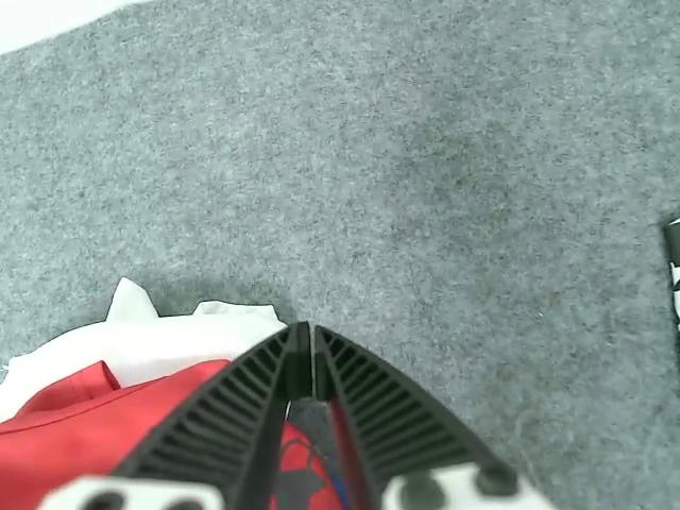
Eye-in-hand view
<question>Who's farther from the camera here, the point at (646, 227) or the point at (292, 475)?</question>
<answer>point at (646, 227)</answer>
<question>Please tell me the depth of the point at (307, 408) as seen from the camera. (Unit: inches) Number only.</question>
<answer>11.6</answer>
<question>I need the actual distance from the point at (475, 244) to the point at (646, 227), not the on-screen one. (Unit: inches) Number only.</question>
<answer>3.9</answer>
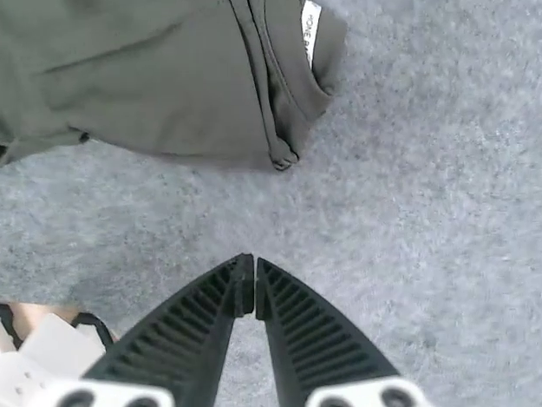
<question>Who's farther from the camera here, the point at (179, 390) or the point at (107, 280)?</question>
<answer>point at (107, 280)</answer>
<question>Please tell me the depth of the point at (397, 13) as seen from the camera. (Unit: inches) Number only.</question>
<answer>10.1</answer>
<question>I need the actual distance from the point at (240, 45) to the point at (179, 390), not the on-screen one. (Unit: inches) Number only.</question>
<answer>8.3</answer>
